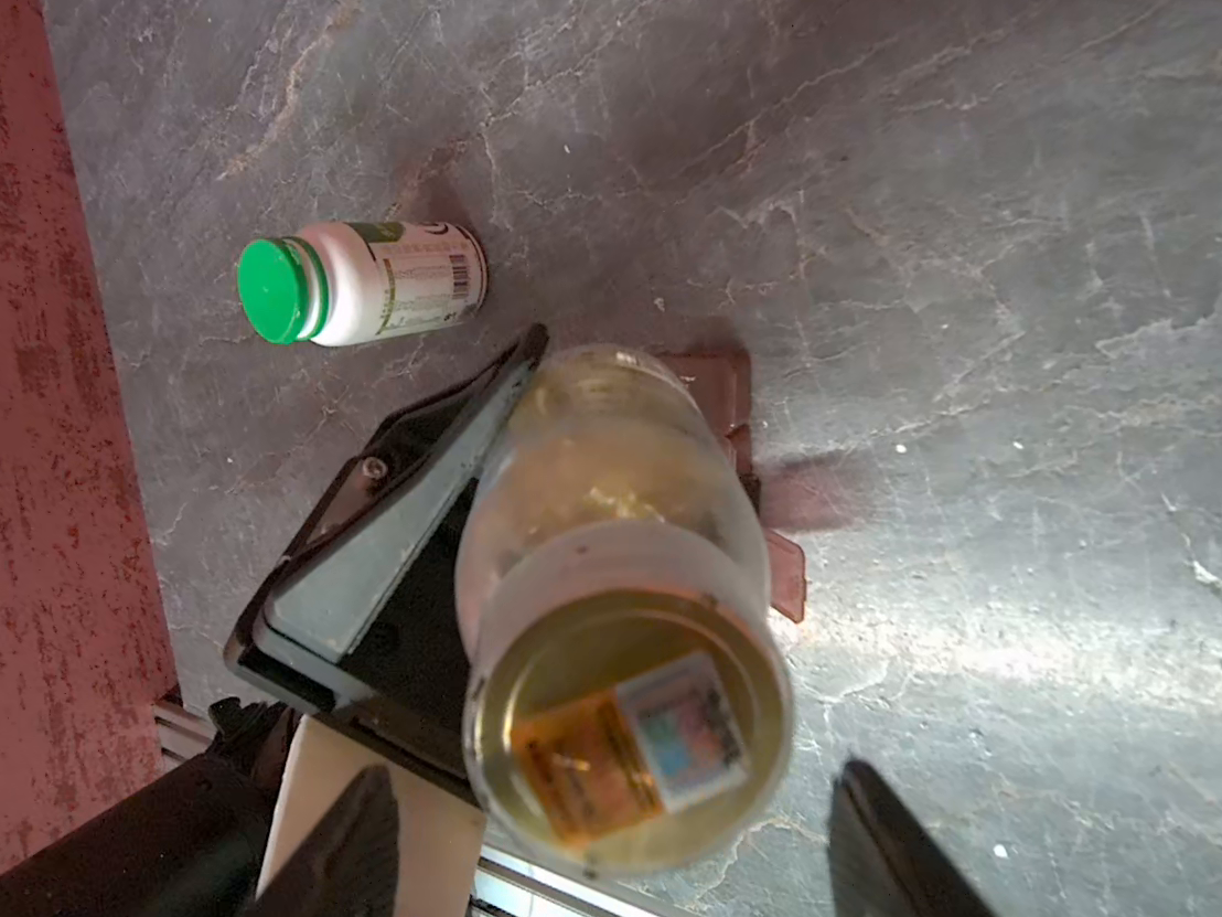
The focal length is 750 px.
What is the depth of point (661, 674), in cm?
8.3
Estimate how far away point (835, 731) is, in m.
0.313
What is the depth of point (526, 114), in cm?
34.9
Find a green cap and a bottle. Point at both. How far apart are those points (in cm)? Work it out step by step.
Green cap: at (268, 273), depth ≈ 30.0 cm
Bottle: at (334, 286), depth ≈ 30.7 cm
Offset across the image ≈ 2.5 cm
Depth offset = 30.7 - 30.0 = 0.7 cm
Straight-line distance = √(offset across the image² + depth offset²) = √(2.5² + 0.7²) = 2.6 cm
